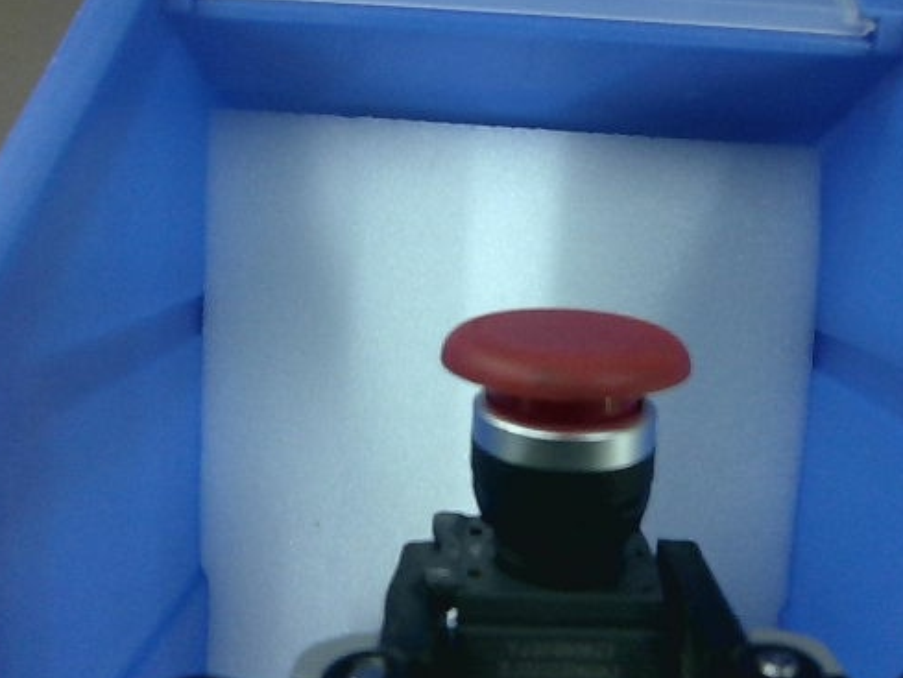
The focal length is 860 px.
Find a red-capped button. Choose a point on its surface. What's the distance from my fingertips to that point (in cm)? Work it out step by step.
Where the fingertips would meet: pixel (548, 594), depth ~ 16.0 cm
Red-capped button: pixel (558, 368), depth ~ 13.7 cm
Ahead = object depth - fingertip depth = 13.7 - 16.0 = -2.3 cm
Right of the fingertips ~ 0.0 cm
Down from the fingertips ~ -4.4 cm
Distance = sqrt(ahead**2 + right**2 + down**2) = sqrt((-2.3)**2 + 0.0**2 + (-4.4)**2) = 5.0 cm
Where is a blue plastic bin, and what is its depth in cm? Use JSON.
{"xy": [52, 340], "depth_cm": 16.2}
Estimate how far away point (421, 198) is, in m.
0.24
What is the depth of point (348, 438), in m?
0.25
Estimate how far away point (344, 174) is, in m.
0.24
